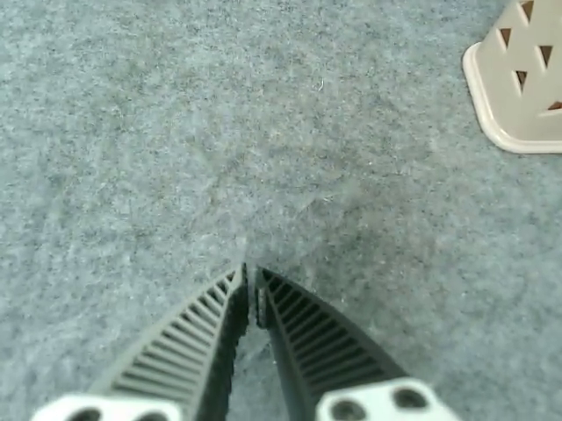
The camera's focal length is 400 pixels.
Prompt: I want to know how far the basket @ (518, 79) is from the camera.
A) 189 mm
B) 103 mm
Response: A

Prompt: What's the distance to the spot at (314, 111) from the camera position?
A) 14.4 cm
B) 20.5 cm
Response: B

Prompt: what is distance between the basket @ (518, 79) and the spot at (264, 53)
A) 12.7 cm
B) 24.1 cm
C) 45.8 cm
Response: A

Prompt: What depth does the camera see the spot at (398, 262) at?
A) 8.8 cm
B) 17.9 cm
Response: B

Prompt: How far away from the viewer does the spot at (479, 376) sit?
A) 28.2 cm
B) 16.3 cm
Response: B

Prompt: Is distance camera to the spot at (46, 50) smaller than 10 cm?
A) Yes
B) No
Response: B

